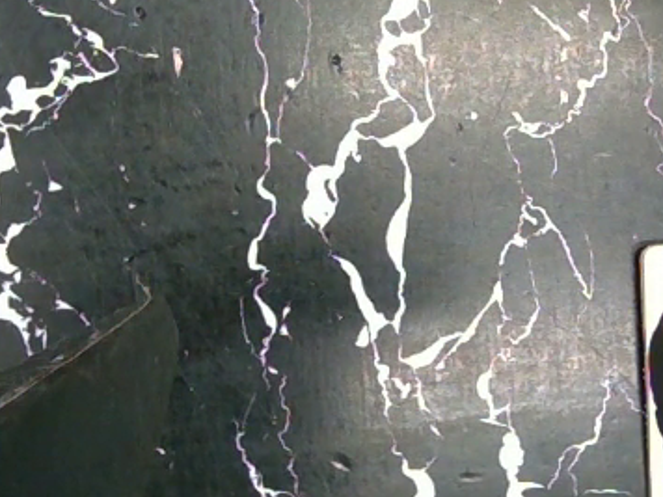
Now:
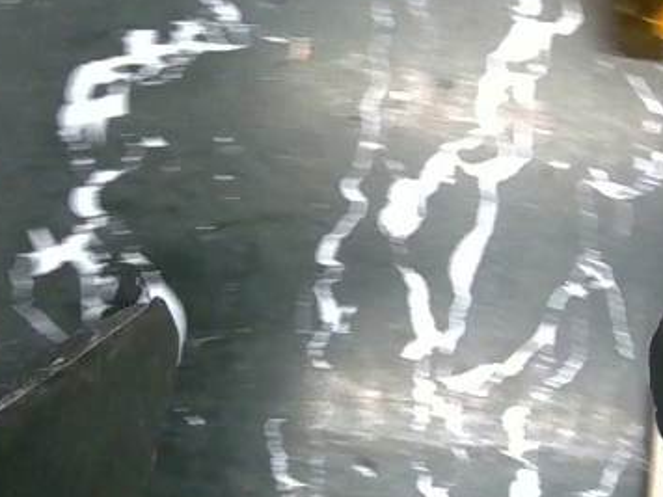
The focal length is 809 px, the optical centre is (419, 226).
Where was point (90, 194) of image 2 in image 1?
[4, 251]
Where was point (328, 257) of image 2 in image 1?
[254, 263]
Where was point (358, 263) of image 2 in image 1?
[284, 262]
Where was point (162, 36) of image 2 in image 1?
[35, 79]
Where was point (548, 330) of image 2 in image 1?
[497, 288]
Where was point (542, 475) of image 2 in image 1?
[524, 435]
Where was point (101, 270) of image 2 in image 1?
[28, 325]
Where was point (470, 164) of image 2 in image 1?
[381, 137]
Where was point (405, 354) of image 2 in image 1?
[358, 342]
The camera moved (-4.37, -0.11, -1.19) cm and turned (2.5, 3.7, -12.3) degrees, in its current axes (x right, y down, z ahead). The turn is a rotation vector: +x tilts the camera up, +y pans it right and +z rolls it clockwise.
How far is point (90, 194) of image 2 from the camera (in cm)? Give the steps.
In image 1: (4, 251)
Lens distortion: small
Corrected for the turn = (4, 251) rotated by (-2.5, -3.7, 12.3) degrees = (-63, 190)
Disparity in x = -63 - 90 = -153 px
Pixels from centre = -63 - 419 = -482 px
Depth = (focal length · move right - pixels from centre · move ahead) / disparity = (809 · (-4.37) - (-482) · (-1.19)) / (-153) = (-3535.33 - 573.58) / (-153) = -4108.91 / (-153) = 26.9 cm
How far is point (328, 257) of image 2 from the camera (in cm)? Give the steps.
In image 1: (254, 263)
Lens distortion: small
Corrected for the turn = (254, 263) rotated by (-2.5, -3.7, 12.3) degrees = (191, 257)
Disparity in x = 191 - 328 = -137 px
Pixels from centre = 191 - 419 = -228 px
Depth = (focal length · move right - pixels from centre · move ahead) / disparity = (809 · (-4.37) - (-228) · (-1.19)) / (-137) = (-3535.33 - 271.32) / (-137) = -3806.65 / (-137) = 27.8 cm
